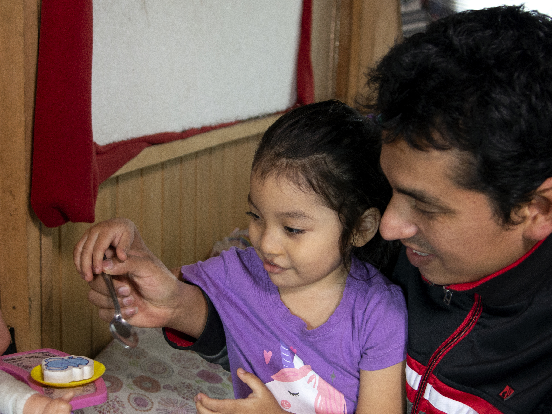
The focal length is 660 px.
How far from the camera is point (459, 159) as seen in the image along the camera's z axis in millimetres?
827

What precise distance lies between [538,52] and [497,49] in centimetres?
5

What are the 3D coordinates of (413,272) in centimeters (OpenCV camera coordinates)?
(24, 11, 114)

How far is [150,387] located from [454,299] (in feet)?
2.75

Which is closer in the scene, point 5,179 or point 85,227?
point 5,179

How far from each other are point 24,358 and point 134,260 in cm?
23

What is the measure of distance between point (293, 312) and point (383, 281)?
0.17 meters

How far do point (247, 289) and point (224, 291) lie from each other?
1.7 inches

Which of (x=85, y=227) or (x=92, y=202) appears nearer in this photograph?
(x=92, y=202)

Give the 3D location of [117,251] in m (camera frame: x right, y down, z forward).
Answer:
(-0.25, 0.07, 1.04)

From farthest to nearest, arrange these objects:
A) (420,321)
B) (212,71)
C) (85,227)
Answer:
1. (212,71)
2. (85,227)
3. (420,321)

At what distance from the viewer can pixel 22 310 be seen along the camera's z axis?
134 cm

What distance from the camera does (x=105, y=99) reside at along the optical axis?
151 centimetres

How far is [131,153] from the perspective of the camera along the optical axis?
1.57m

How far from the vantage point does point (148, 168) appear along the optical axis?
1.81 meters

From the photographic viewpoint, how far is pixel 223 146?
7.70 feet

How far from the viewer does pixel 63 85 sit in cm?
126

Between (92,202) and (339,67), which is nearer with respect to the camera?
(92,202)

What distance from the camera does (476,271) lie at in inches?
36.4

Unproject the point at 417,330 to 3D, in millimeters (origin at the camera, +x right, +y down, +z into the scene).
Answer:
(229, 200, 1058)

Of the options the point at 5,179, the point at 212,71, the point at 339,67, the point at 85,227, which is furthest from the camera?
the point at 339,67

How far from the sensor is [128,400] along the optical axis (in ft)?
4.80

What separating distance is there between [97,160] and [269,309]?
1.79 ft
